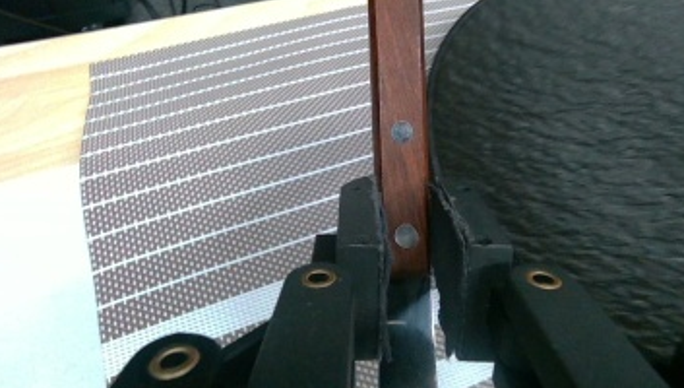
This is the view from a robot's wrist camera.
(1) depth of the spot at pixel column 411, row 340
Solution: 9.1 centimeters
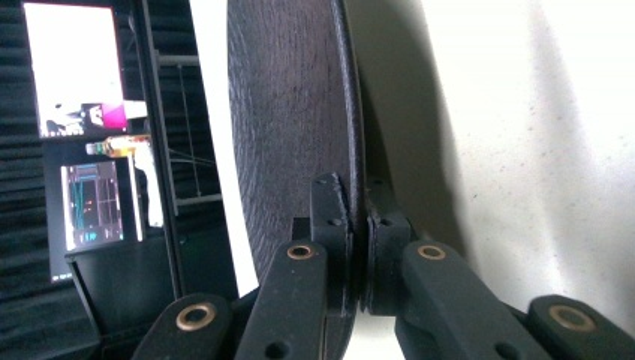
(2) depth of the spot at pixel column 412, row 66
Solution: 11.0 centimeters
